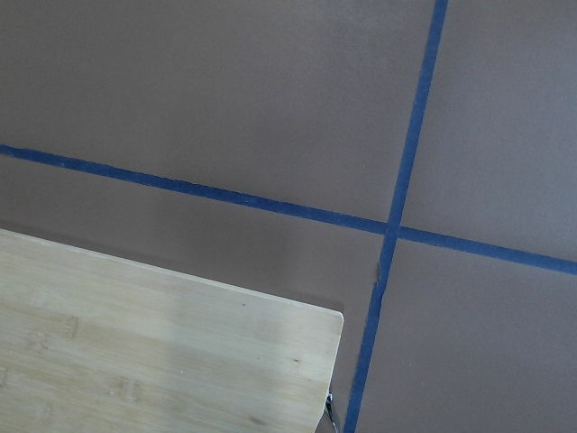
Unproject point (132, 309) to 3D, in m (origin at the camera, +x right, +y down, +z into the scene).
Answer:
(-0.129, 0.077, 0.341)

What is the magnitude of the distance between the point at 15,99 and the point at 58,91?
0.040 m

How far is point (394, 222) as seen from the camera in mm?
342

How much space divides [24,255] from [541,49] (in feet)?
1.503

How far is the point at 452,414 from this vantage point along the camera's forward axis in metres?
0.338

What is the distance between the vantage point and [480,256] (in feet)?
1.108

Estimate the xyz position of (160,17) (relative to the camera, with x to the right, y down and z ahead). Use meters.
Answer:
(-0.111, -0.170, 0.357)

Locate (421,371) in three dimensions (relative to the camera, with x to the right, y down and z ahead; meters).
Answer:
(0.108, 0.127, 0.340)

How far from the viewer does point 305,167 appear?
0.348m

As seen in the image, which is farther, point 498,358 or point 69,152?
point 69,152

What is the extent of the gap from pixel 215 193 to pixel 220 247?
1.81 inches

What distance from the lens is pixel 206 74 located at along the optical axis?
1.162 feet

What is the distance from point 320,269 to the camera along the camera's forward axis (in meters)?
0.346

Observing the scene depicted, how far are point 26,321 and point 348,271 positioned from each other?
27.1cm

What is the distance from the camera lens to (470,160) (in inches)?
13.34

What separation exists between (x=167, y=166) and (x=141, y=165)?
0.023 metres

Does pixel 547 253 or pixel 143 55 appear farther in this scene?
pixel 143 55

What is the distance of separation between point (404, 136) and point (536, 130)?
0.106m

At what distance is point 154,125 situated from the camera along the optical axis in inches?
14.05

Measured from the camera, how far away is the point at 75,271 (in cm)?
34.5
